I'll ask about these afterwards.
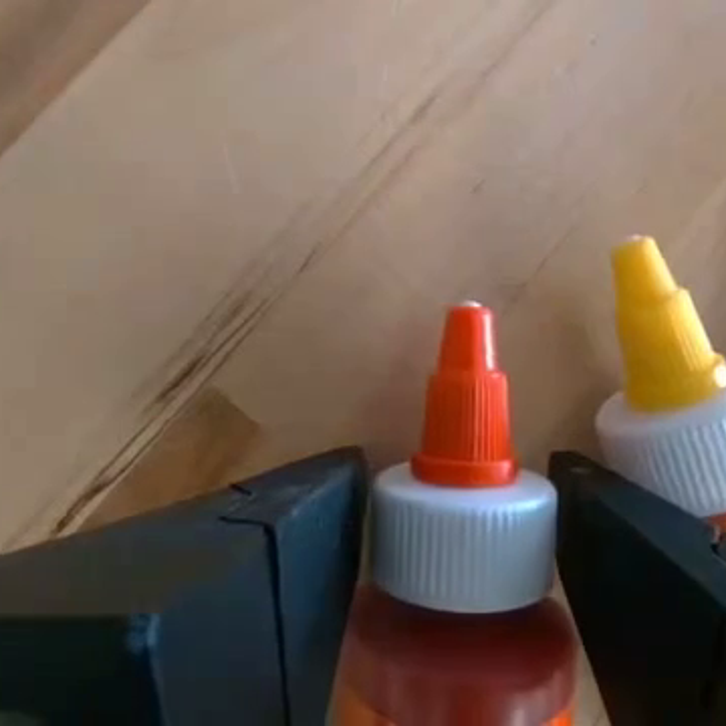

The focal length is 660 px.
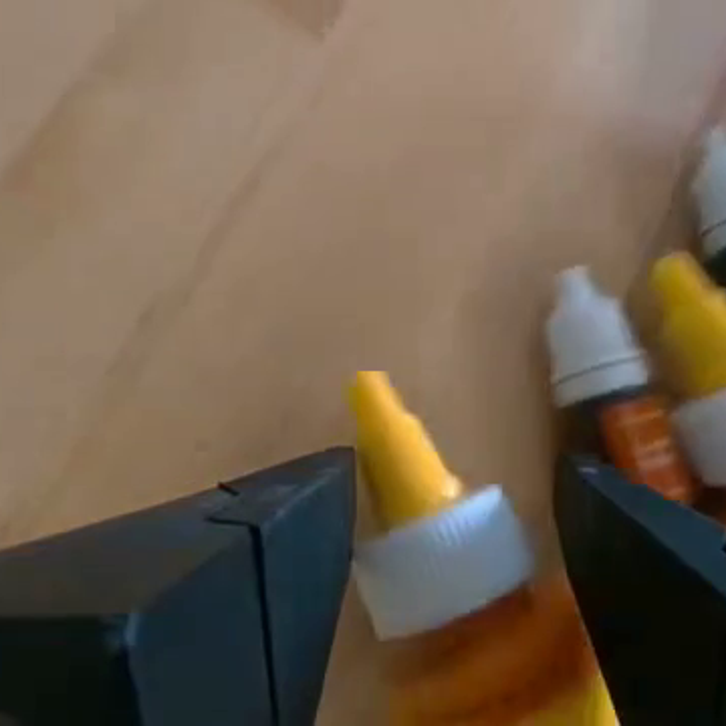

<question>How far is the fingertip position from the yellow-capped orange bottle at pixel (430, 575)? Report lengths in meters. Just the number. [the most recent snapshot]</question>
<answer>0.02</answer>
